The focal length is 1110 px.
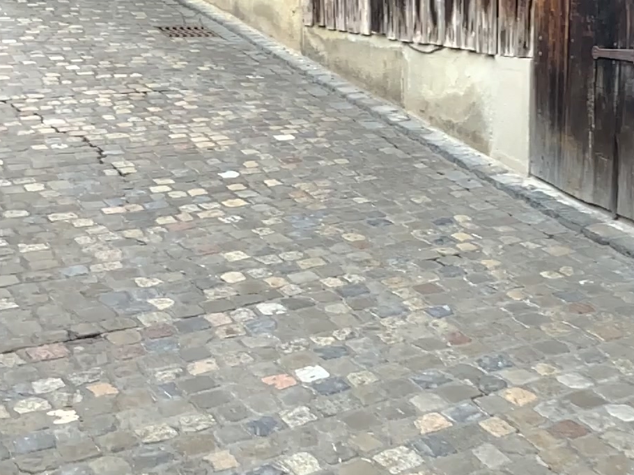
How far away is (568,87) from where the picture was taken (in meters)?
4.62

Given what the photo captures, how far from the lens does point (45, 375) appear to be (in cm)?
319

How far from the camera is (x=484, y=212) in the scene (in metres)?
4.64

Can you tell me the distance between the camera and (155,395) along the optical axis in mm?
3056

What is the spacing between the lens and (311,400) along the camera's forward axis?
3015mm

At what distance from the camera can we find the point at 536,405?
9.78ft

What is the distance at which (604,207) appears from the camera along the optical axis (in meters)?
4.53

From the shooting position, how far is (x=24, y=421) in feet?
9.60

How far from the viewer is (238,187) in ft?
16.1
